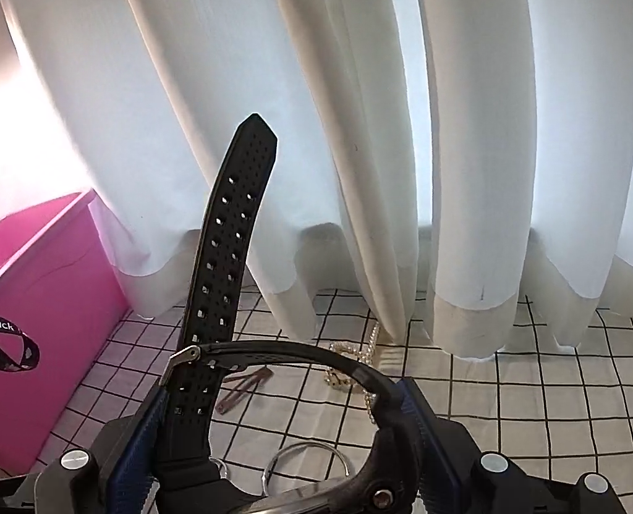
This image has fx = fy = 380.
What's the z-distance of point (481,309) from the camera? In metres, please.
0.303 metres

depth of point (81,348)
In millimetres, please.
394 millimetres

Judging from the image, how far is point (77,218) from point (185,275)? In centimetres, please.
16.7 centimetres

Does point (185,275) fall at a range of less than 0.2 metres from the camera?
nope

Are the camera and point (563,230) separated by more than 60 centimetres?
nope

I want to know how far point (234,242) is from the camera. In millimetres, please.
123 millimetres

